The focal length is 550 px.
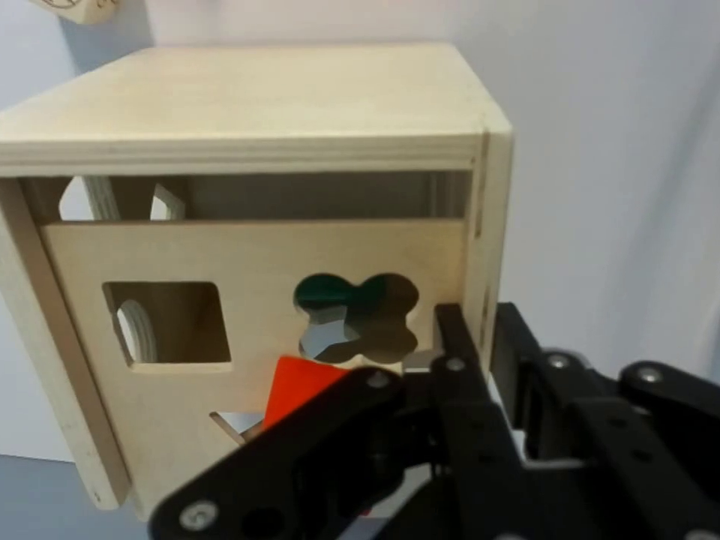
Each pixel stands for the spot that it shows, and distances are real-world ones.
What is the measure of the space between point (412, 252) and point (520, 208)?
16.3cm

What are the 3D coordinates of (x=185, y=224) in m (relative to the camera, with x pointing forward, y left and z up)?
(0.154, 0.048, 0.013)

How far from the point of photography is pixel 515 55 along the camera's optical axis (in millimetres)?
258

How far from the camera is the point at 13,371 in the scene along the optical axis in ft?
1.253

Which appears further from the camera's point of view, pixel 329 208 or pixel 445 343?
pixel 329 208

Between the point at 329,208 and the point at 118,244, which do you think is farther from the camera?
the point at 329,208

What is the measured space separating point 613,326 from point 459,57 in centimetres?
20.6

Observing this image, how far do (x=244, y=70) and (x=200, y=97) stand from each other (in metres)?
0.047

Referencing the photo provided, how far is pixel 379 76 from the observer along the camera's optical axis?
0.193 metres

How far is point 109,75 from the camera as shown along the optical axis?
203 millimetres

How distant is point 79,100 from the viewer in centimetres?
16.7

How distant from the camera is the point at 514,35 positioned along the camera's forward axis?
0.832 ft

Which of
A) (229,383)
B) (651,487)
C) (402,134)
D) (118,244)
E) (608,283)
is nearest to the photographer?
(651,487)

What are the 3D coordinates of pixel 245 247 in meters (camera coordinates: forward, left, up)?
(0.157, 0.032, 0.006)

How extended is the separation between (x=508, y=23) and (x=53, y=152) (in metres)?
0.202

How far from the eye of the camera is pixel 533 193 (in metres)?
0.294

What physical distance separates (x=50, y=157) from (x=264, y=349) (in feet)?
0.258

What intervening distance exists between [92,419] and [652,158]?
0.913 ft

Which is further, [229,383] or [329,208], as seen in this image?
[329,208]

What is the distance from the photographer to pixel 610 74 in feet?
0.853

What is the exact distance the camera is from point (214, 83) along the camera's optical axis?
18.5 cm

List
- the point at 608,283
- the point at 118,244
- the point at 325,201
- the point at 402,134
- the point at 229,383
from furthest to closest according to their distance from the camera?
1. the point at 608,283
2. the point at 325,201
3. the point at 229,383
4. the point at 118,244
5. the point at 402,134

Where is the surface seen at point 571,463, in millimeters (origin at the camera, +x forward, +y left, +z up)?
(95, -37, -34)
